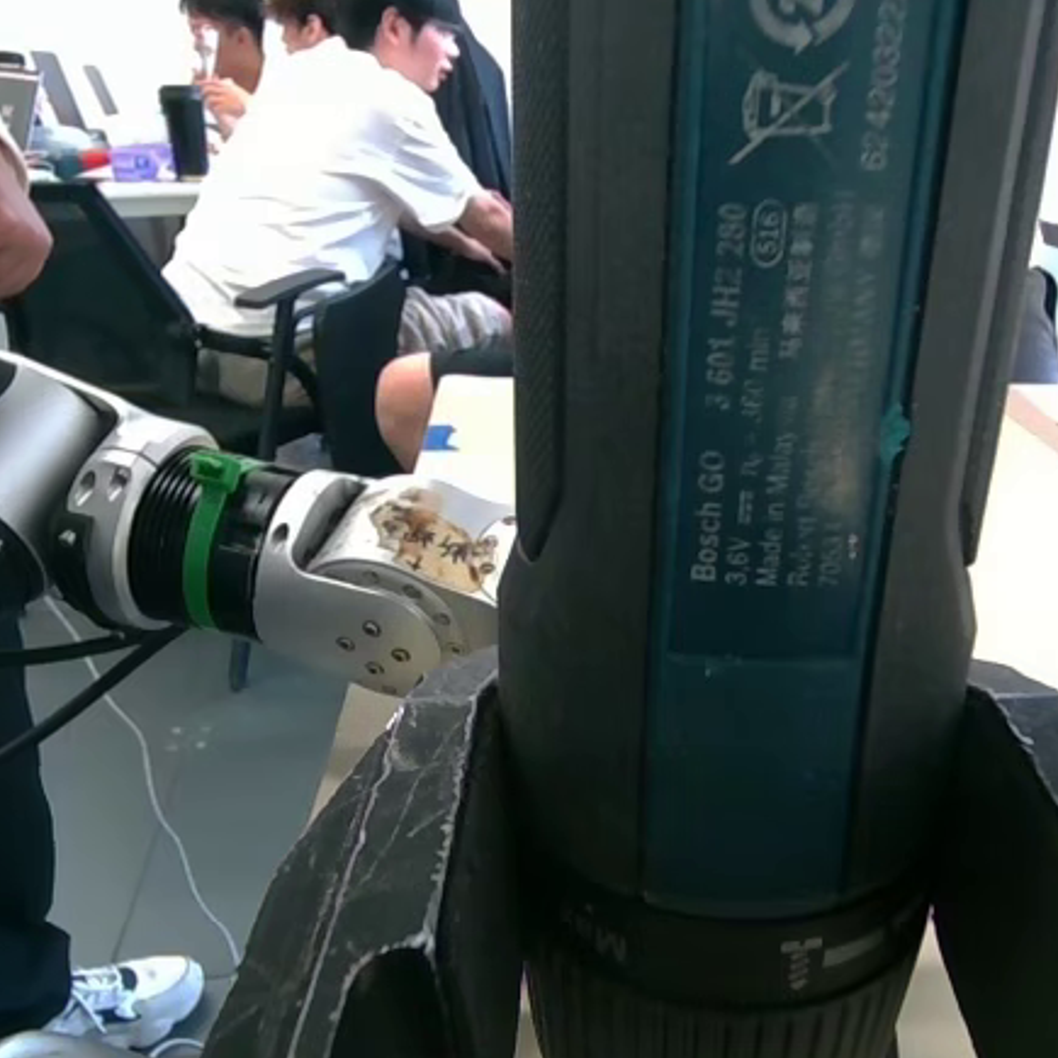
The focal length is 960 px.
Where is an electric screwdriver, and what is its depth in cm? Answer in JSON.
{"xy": [779, 183], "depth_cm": 5.6}
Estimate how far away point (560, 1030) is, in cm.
8.4
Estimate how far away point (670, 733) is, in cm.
6.6
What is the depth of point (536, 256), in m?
0.06
